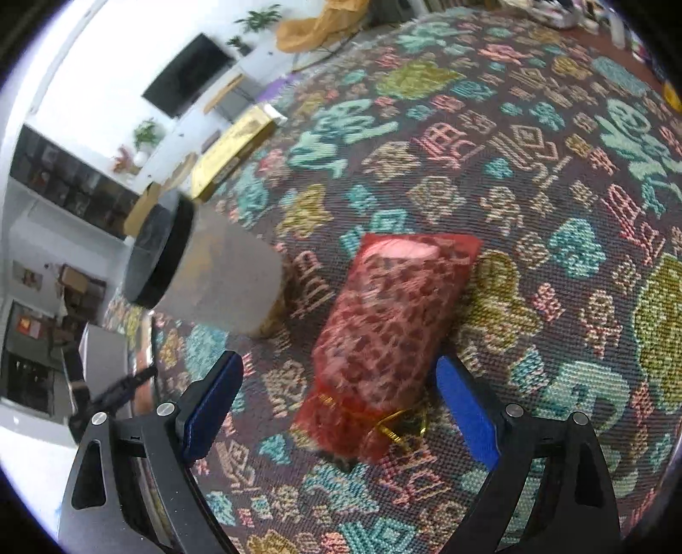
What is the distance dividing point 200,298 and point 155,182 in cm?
308.2

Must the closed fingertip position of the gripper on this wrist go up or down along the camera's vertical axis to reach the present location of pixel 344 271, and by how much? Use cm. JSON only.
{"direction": "up", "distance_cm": 4.5}

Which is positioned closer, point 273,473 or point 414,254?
point 414,254

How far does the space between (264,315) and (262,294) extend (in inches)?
0.73

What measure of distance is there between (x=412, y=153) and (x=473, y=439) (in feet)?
0.69

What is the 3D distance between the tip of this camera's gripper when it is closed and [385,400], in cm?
3.3

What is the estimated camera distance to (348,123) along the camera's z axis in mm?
258

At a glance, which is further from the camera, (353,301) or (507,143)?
(507,143)

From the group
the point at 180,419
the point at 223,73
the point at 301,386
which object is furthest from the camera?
the point at 223,73

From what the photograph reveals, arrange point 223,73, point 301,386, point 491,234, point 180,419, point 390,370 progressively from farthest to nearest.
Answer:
point 223,73
point 301,386
point 491,234
point 390,370
point 180,419

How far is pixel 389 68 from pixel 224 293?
13.81 inches

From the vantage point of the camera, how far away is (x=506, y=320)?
126 millimetres

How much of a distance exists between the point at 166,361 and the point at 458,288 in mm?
357

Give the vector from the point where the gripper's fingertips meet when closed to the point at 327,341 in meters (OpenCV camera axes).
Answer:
(-0.006, -0.007, 0.002)

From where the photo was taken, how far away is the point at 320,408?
0.396 ft

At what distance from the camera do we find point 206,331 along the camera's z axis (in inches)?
10.30

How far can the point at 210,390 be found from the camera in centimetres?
7.8

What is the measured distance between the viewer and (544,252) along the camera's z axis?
127 mm

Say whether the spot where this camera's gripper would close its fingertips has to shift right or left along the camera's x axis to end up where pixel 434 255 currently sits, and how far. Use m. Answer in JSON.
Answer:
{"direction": "right", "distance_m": 0.048}

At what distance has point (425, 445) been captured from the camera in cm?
12.7

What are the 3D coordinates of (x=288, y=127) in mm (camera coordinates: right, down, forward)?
(-70, -220, 325)

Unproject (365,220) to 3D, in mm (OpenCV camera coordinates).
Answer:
(22, -48, 202)

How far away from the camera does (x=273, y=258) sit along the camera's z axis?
0.20 meters

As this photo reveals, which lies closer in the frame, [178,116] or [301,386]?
[301,386]

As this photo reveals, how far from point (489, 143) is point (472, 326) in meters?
0.15

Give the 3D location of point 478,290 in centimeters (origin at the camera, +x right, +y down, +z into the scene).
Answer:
(8.3, 0.5, 14.0)

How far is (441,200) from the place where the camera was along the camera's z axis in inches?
6.86
